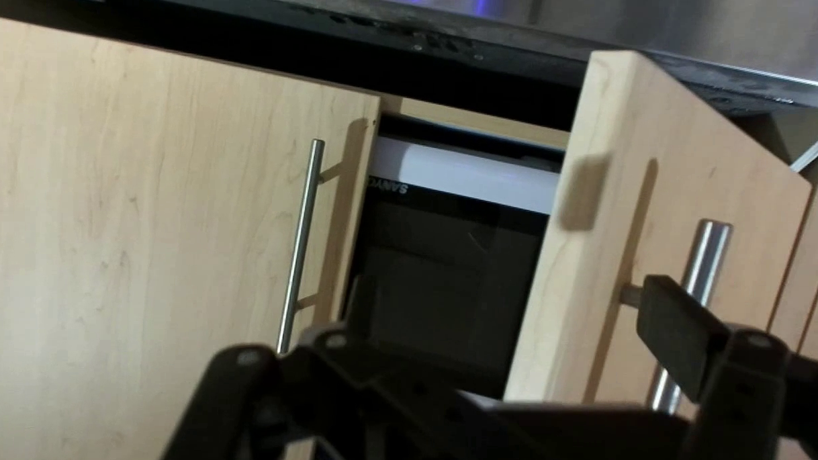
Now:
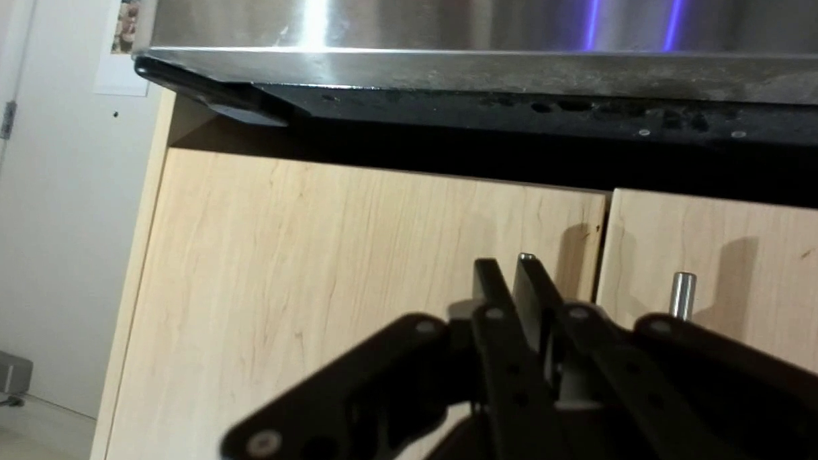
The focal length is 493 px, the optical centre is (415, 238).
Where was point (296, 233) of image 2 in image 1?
[123, 110]
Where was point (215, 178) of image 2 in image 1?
[31, 50]
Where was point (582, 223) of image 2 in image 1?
[363, 118]
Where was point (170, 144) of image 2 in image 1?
out of view
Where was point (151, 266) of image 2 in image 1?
out of view
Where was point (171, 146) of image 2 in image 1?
out of view
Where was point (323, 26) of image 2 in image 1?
out of view
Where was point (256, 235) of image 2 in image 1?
[82, 110]
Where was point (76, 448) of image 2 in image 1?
out of view
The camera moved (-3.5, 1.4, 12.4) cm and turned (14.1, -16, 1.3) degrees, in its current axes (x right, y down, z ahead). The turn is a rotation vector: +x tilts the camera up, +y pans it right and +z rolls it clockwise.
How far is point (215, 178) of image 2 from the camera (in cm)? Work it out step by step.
In image 1: (31, 50)
Lens distortion: small
Without the rotation = (31, 50) rotated by (-14.1, 16, -1.3) degrees = (228, 203)
Parallax in y = 203 - 178 = 25 px
Pixels from centre = 203 - 238 = -35 px
Depth = (focal length × move down - pixels from centre × move ahead) / parallax = (493 × 1.4 - (-35) × 12.4) / 25 = (690.2 - (-434)) / 25 = 1124.2 / 25 = 45.0 cm
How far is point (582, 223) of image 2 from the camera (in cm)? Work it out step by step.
In image 1: (363, 118)
Lens distortion: small
Without the rotation = (363, 118) rotated by (-14.1, 16, -1.3) degrees = (501, 241)
Parallax in x = 501 - 582 = -81 px
Pixels from centre = 501 - 415 = 86 px
Depth = (focal length × move right - pixels from centre × move ahead) / parallax = (493 × (-3.5) - 86 × 12.4) / (-81) = (-1725.5 - 1066.4) / (-81) = -2791.9 / (-81) = 34.5 cm
